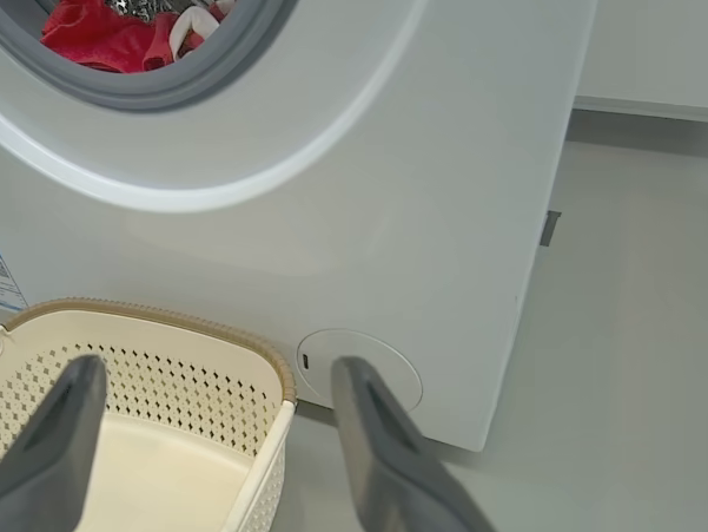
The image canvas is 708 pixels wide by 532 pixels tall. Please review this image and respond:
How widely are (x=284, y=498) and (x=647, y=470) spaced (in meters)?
0.30

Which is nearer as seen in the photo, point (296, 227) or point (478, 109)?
point (478, 109)

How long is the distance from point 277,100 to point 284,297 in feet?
0.49

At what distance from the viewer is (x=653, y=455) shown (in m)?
0.56

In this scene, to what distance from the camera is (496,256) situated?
1.319 ft

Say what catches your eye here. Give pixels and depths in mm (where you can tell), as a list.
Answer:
- red clothes (106, 31): 456 mm
- white washing machine (266, 132): 412 mm
- basket (101, 464)

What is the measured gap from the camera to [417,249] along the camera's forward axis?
0.41m

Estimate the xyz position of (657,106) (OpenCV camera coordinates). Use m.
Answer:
(0.383, -0.200, 0.921)

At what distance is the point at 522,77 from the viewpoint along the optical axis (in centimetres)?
34.0

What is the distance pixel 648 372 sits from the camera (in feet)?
2.09

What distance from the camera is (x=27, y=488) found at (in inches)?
2.67

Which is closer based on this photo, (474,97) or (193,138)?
(474,97)

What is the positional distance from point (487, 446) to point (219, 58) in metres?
0.40

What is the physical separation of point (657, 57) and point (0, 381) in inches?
34.25

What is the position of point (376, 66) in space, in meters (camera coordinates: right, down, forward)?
(0.009, -0.110, 0.363)

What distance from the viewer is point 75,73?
428 mm

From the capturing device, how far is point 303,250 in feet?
1.44

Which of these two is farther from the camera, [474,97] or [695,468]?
[695,468]
